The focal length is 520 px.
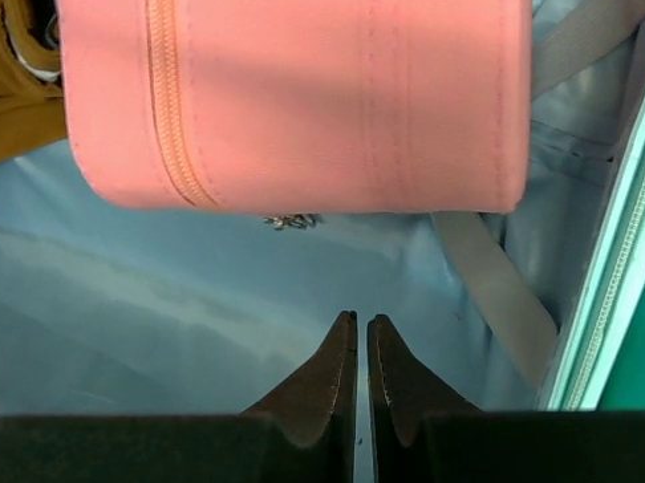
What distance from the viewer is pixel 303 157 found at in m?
0.147

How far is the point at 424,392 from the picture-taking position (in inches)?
3.41

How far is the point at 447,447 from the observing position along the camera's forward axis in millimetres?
32

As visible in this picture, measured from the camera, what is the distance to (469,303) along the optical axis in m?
0.246

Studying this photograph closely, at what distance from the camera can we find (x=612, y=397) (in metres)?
0.212

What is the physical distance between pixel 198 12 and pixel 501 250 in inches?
6.11

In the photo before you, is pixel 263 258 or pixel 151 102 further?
pixel 263 258

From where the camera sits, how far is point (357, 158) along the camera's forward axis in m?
0.142

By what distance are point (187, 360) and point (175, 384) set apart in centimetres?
1.6

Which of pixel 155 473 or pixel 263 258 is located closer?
pixel 155 473

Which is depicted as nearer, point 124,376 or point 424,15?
point 424,15

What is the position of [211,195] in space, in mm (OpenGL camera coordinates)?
(-34, 14, -167)

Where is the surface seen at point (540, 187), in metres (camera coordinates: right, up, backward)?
(0.098, 0.024, -0.227)

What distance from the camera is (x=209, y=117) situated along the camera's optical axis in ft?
0.500

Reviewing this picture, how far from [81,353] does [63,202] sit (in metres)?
0.097

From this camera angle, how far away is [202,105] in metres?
0.152

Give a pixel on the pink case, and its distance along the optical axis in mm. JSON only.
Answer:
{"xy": [296, 56], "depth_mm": 141}

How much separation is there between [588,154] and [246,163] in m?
0.148
